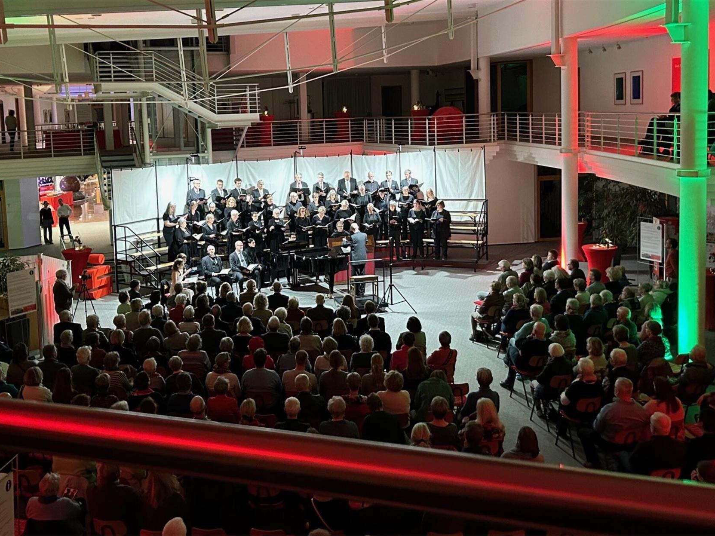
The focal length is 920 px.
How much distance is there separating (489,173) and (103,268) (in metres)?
10.3

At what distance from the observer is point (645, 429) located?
7.22 m

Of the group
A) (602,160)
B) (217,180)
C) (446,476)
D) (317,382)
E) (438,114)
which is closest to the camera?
(446,476)

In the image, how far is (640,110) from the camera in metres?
20.4

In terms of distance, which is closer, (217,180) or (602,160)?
(602,160)

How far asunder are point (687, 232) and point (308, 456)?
11434mm

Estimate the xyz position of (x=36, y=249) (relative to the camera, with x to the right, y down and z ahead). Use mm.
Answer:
(-8942, -515, 25618)

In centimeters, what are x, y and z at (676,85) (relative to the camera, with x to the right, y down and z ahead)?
(655, -375, 1875)

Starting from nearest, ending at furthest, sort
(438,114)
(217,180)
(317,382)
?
(317,382)
(217,180)
(438,114)

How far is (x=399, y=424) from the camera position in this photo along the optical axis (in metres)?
7.15

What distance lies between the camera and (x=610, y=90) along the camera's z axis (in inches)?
880

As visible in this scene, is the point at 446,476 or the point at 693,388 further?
the point at 693,388

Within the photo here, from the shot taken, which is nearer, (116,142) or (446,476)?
(446,476)

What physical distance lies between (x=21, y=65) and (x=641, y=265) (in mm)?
15111

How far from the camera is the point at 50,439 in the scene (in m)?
0.96

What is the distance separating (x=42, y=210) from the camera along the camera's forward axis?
85.6 ft

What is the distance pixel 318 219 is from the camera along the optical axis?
724 inches

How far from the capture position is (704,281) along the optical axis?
38.0 feet

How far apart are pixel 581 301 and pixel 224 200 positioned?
10.0 m

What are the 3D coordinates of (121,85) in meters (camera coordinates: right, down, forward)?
(-5.06, -3.92, 19.74)

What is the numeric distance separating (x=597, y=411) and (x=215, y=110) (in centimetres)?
1676

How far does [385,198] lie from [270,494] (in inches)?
615

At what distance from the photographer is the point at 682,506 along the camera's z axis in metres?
0.74
